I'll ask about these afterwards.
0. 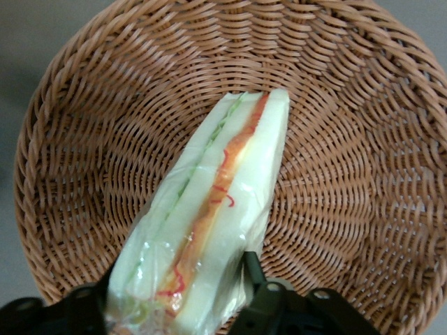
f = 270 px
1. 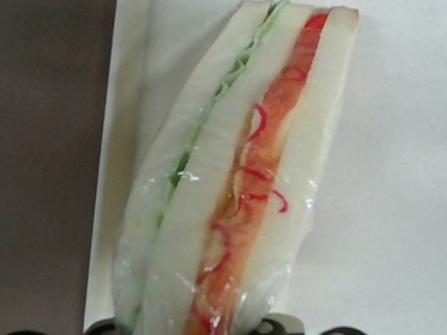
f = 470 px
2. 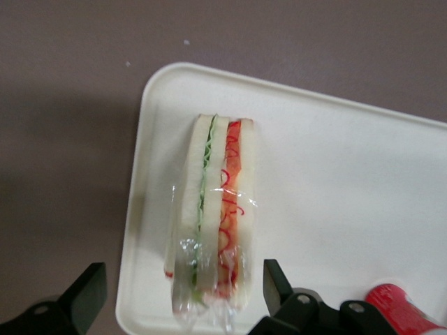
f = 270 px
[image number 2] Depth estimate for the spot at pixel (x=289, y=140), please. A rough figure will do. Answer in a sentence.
Measured from the camera, the spot at pixel (x=289, y=140) is 244 mm away.
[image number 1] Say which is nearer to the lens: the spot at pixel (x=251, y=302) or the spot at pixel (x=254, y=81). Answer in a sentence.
Of the two, the spot at pixel (x=251, y=302) and the spot at pixel (x=254, y=81), the one nearest the camera is the spot at pixel (x=251, y=302).
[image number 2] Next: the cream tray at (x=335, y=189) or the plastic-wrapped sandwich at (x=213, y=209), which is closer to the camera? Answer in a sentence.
Of the two, the cream tray at (x=335, y=189) and the plastic-wrapped sandwich at (x=213, y=209), the one nearest the camera is the plastic-wrapped sandwich.
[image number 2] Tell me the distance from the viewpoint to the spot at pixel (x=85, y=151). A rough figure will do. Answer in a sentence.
The spot at pixel (x=85, y=151) is at a depth of 231 mm.
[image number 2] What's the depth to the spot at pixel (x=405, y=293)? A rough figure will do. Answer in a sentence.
The spot at pixel (x=405, y=293) lies at roughly 289 mm from the camera.
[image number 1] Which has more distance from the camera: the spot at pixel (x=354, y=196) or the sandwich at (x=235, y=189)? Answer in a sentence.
Out of the sandwich at (x=235, y=189) and the spot at pixel (x=354, y=196), the one further from the camera is the spot at pixel (x=354, y=196).
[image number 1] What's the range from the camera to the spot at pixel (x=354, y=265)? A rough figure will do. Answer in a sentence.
The distance from the camera to the spot at pixel (x=354, y=265) is 222 mm.
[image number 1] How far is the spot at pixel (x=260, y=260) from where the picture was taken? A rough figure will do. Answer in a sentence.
Along the camera's viewing axis, the spot at pixel (x=260, y=260) is 117 mm out.
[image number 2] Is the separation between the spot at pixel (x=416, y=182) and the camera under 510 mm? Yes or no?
yes
